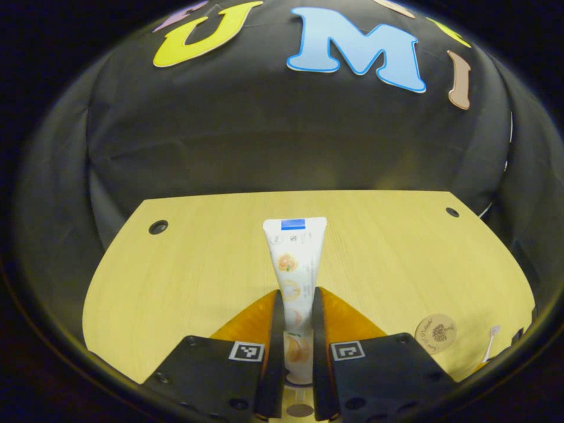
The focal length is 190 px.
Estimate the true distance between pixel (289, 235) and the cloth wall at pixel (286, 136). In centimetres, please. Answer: 46.2 centimetres
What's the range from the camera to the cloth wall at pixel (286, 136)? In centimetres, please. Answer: 49.0 centimetres
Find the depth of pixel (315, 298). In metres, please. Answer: 0.124 metres
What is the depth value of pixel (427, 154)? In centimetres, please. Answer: 50.8 centimetres
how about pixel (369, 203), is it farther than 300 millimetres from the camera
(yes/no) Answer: yes
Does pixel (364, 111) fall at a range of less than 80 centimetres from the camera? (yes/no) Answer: yes
